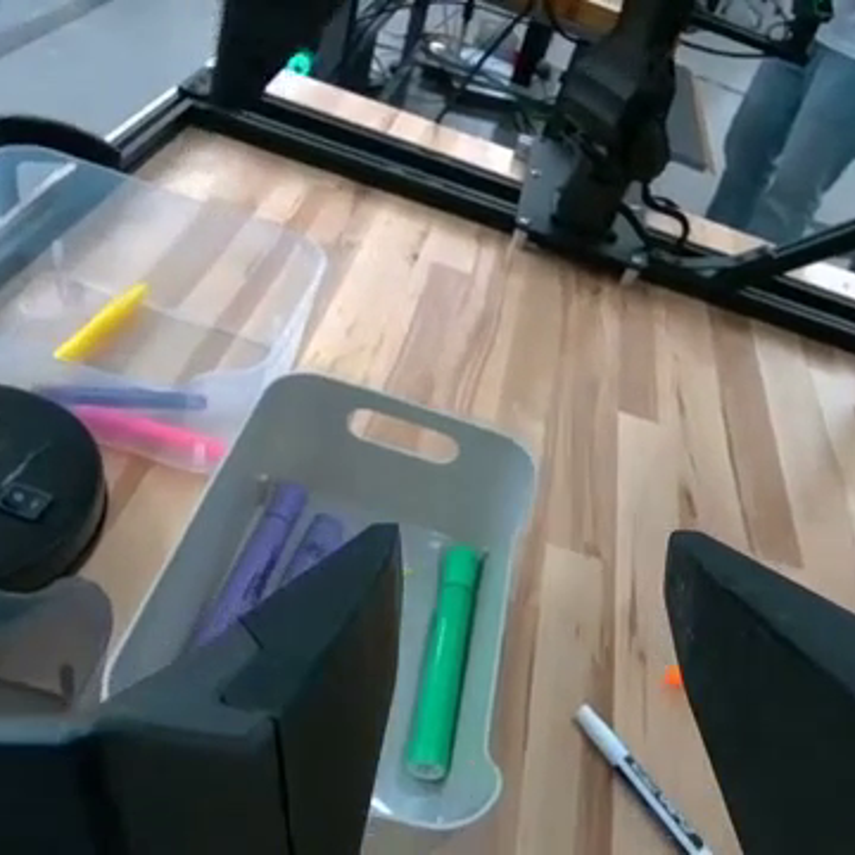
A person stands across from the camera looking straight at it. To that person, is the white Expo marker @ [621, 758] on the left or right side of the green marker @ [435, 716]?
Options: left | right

left

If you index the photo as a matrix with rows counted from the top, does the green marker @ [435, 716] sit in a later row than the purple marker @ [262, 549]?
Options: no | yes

yes

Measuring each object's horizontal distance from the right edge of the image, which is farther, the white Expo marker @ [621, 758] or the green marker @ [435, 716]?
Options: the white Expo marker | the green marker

the green marker

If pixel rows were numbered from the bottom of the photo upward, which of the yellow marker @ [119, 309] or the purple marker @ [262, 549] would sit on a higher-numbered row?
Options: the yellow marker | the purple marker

the yellow marker

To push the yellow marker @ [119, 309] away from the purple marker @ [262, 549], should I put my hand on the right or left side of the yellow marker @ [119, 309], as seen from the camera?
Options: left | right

right

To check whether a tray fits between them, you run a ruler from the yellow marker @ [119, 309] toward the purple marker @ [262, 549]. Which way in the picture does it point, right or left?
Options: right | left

right

